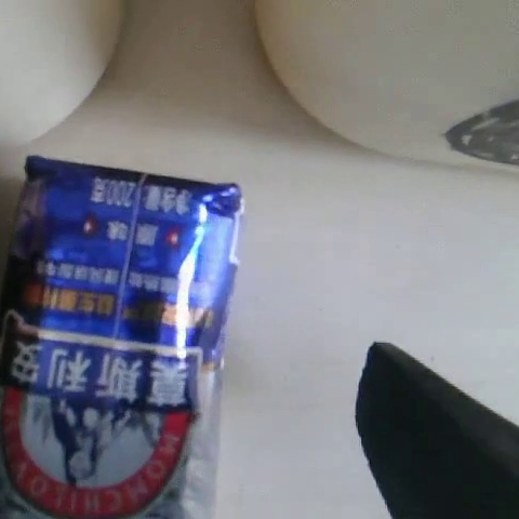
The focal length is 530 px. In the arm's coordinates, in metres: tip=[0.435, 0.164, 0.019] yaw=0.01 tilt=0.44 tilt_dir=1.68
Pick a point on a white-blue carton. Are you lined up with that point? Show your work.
White-blue carton: pixel (116, 281)
Going straight down, the gripper lands at: (180, 377)
Offset right in the image ≈ -0.011 m
Offset up in the image ≈ 0.021 m
Image right, in the arm's axes = (cos(yaw), sin(yaw)) = (cos(0.01), sin(0.01)) = (1.000, 0.010)
Image up, in the arm's axes = (-sin(yaw), cos(yaw)) = (-0.010, 1.000)
Move = offset right × image right + offset up × image up = -0.011 × (1.000, 0.010) + 0.021 × (-0.010, 1.000) = (-0.011, 0.021) m
Goal = tip + move = (0.435, 0.164) + (-0.011, 0.021) = (0.424, 0.185) m
Length of the move = √((-0.011)² + 0.021²) = 0.024 m
Lined up (within 0.02 m)? 0.024 ≥ 0.02, so no
